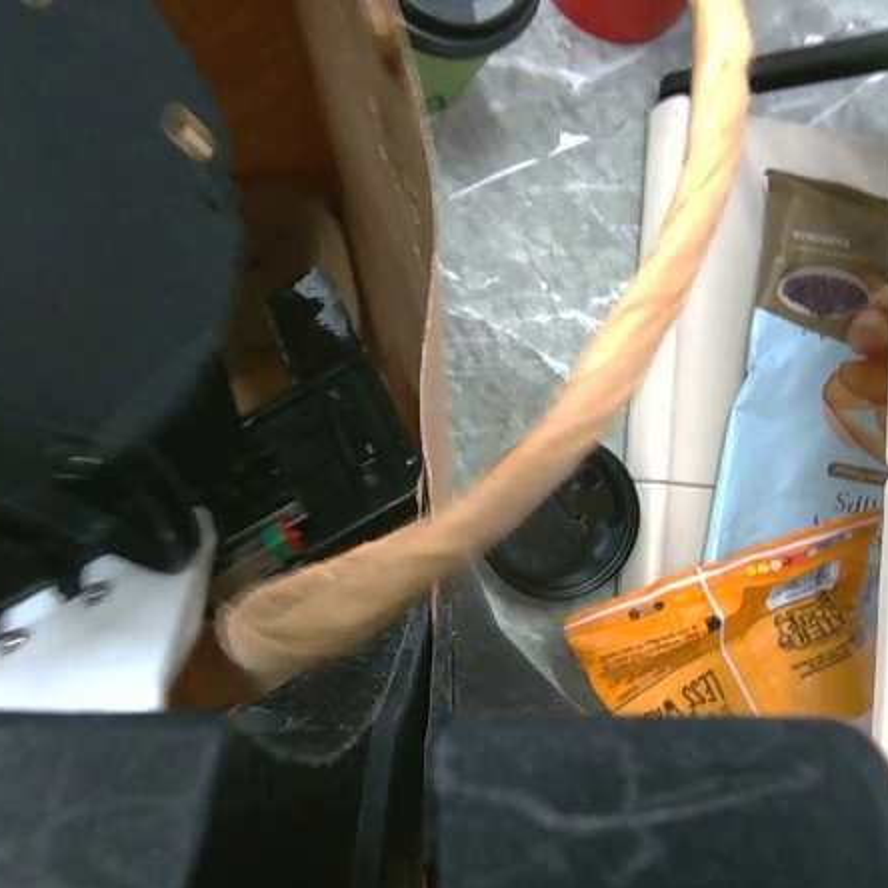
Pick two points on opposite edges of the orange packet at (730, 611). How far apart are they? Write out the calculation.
Actual size ~ 14.7 cm
Edge pixels: (589, 608), (859, 615)
Apparent size = sqrt((859 - 589)**2 + (615 - 608)**2) = 270 px
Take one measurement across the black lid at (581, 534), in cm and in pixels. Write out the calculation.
Actual size ~ 8.5 cm
Edge pixels: (523, 591), (632, 486)
Apparent size = sqrt((632 - 523)**2 + (591 - 486)**2) = 151 px
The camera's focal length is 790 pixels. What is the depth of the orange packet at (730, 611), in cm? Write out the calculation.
Distance = focal length * actual size / apparent size = 790 * 14.7 / 270 = 43.0 cm
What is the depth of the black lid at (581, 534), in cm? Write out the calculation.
Distance = focal length * actual size / apparent size = 790 * 8.5 / 151 = 44.5 cm
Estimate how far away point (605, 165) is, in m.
0.480
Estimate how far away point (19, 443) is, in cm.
8.1
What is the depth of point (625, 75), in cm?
48.5
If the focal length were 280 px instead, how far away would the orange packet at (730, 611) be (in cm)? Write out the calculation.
Distance = focal length * actual size / apparent size = 280 * 14.7 / 270 = 15.2 cm
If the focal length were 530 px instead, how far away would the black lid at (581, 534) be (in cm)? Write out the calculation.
Distance = focal length * actual size / apparent size = 530 * 8.5 / 151 = 29.8 cm
